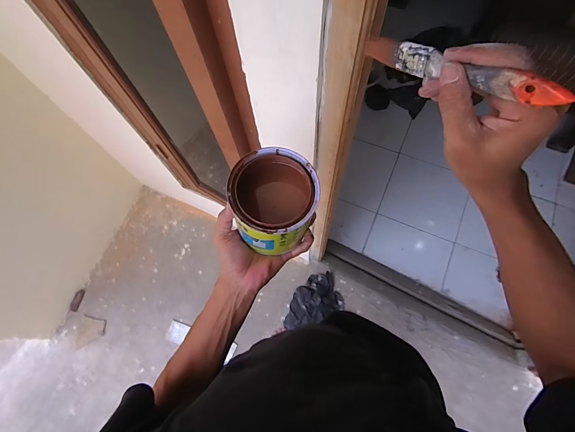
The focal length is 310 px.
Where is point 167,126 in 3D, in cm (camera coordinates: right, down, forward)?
(-62.4, -46.2, 154.8)

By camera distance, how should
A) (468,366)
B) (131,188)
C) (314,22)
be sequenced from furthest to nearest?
(131,188) > (468,366) > (314,22)

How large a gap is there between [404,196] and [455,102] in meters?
1.461

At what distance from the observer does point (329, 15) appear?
31.5 cm

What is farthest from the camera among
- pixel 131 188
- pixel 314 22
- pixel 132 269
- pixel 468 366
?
pixel 131 188

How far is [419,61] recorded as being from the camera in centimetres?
26.7

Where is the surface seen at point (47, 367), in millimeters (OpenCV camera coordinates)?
(-1057, 661, 1348)

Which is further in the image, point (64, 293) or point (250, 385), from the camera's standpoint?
point (64, 293)

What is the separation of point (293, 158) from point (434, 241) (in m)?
1.357

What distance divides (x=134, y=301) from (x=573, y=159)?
2.190 metres

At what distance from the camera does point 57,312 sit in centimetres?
146.5

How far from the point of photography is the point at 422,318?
131.5cm

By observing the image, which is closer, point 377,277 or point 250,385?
point 250,385

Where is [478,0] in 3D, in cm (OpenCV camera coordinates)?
(109.2, -123.7, 176.8)

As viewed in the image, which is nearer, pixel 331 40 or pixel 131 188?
pixel 331 40

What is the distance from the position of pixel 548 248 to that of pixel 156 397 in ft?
1.546

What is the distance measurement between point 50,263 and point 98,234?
25.7 cm

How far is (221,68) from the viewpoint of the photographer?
46.7cm

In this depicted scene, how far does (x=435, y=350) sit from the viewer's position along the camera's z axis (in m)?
1.237

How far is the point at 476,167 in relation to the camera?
0.878 feet

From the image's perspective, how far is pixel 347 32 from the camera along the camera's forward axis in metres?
0.322

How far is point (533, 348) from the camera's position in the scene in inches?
13.70

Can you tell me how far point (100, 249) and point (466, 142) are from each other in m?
1.806
